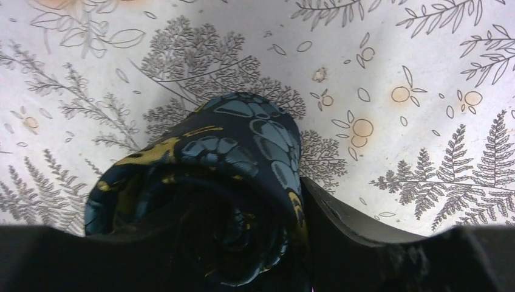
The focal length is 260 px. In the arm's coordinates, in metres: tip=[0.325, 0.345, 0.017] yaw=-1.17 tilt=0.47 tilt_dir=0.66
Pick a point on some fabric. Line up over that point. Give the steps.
Fabric: pixel (385, 71)
Where the gripper would land: (261, 171)
Offset right in the picture ≈ 0.061 m
Offset up in the picture ≈ 0.060 m
Picture right, in the arm's axes = (cos(yaw), sin(yaw)) = (cos(-1.17), sin(-1.17)) = (0.390, -0.921)
Picture up, in the arm's axes = (-sin(yaw), cos(yaw)) = (0.921, 0.390)
Move = offset right * picture right + offset up * picture up = 0.061 * (0.390, -0.921) + 0.060 * (0.921, 0.390) = (0.079, -0.033) m
Goal = tip + move = (0.325, 0.345) + (0.079, -0.033) = (0.404, 0.312) m
Distance to move = sqrt(0.079^2 + (-0.033)^2) = 0.086 m
Lined up already (within 0.02 m)? 0.086 >= 0.02, so no
